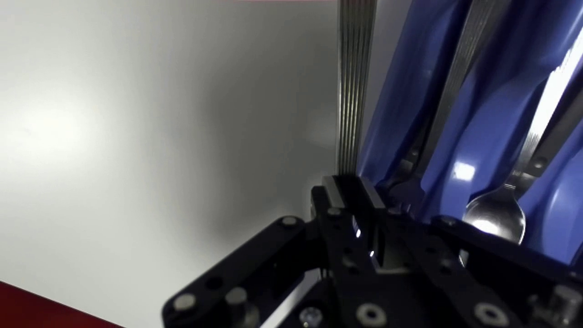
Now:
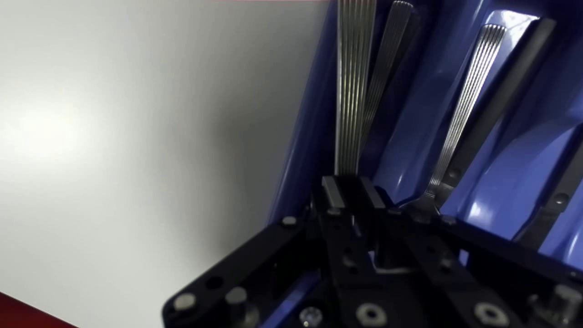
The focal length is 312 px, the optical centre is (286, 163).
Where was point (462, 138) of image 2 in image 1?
[547, 125]
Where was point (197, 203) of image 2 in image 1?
[251, 205]
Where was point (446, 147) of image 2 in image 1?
[531, 137]
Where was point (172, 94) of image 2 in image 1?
[222, 94]
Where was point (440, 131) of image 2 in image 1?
[522, 119]
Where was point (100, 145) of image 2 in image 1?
[145, 151]
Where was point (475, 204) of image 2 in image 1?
[558, 192]
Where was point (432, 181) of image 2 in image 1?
[513, 172]
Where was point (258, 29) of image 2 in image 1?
[317, 20]
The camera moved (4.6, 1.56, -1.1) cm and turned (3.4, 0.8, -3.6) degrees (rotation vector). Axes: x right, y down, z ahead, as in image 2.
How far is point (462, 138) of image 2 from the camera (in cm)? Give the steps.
Same point in image 1: (547, 125)
Lens distortion: small
Corrected for the turn = (547, 125) rotated by (-3.4, -0.8, 3.6) degrees = (540, 160)
Disparity in x = 540 - 462 = 78 px
Pixels from centre = 540 - 286 = 254 px
Depth = (focal length · move right - pixels from centre · move ahead) / disparity = (312 · 4.6 - 254 · (-1.1)) / 78 = (1435.2 - (-279.4)) / 78 = 1714.6 / 78 = 22.0 cm
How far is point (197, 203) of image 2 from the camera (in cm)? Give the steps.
Same point in image 1: (251, 205)
Lens distortion: small
Corrected for the turn = (251, 205) rotated by (-3.4, -0.8, 3.6) degrees = (243, 222)
Disparity in x = 243 - 197 = 46 px
Pixels from centre = 243 - 286 = -43 px
Depth = (focal length · move right - pixels from centre · move ahead) / disparity = (312 · 4.6 - (-43) · (-1.1)) / 46 = (1435.2 - 47.3) / 46 = 1387.9 / 46 = 30.2 cm
